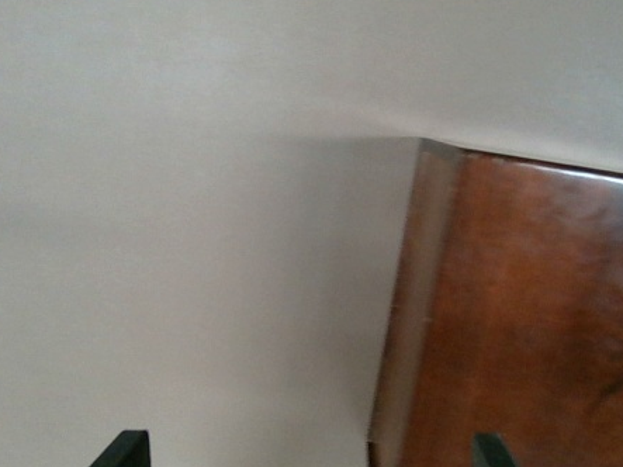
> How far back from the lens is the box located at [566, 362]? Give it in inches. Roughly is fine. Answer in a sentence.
Seen from the camera, the box located at [566, 362] lies at a depth of 14 inches.
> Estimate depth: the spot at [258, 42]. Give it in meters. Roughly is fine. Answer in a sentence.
Seen from the camera, the spot at [258, 42] lies at a depth of 0.53 meters.
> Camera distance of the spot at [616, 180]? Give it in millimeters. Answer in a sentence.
Seen from the camera, the spot at [616, 180] lies at a depth of 330 millimeters.
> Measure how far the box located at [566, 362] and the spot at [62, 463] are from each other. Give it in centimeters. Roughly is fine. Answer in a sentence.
The spot at [62, 463] lies at a distance from the box located at [566, 362] of about 58 centimeters.
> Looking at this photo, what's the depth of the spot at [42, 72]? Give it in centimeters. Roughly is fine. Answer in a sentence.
Measured from the camera, the spot at [42, 72] is 56 centimeters away.
